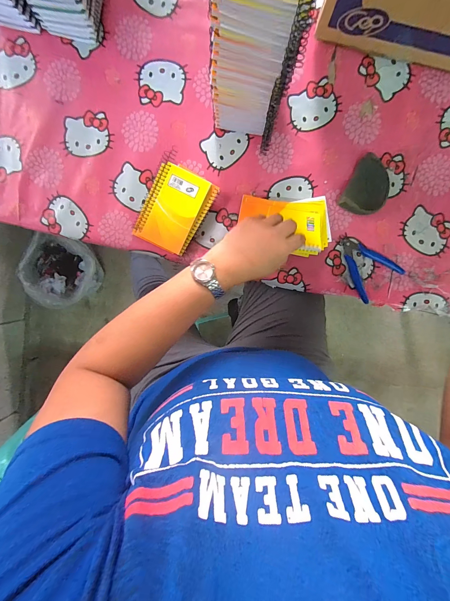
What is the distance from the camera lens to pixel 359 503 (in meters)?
0.193

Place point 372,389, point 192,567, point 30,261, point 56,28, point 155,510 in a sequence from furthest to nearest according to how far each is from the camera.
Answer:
point 372,389 → point 30,261 → point 56,28 → point 155,510 → point 192,567

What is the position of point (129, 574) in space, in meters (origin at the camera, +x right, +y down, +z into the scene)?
(-0.053, 0.152, 0.148)

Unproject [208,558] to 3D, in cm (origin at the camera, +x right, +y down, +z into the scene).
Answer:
(-1.0, 15.4, 15.9)

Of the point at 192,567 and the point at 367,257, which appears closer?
the point at 192,567

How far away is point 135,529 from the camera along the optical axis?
168 millimetres

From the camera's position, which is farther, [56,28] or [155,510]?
[56,28]

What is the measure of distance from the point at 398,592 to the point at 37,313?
53.24 inches

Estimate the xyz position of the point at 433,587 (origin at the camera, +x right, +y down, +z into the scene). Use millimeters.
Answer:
(118, 163, 151)

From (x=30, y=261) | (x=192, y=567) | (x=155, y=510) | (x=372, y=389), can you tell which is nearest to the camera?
(x=192, y=567)

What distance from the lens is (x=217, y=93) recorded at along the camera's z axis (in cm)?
36.7

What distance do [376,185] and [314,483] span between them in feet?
1.457

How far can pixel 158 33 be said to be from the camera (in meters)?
0.446

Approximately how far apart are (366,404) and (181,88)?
1.779 feet

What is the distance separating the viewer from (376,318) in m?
1.192

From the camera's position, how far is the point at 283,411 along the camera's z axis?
9.87 inches

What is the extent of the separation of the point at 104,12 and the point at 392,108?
1.667 ft

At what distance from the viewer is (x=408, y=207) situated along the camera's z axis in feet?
1.526

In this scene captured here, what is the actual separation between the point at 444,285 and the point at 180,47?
2.011 ft

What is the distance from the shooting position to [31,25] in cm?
43.7

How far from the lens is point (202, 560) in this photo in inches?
6.19

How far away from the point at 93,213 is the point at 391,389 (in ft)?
4.473
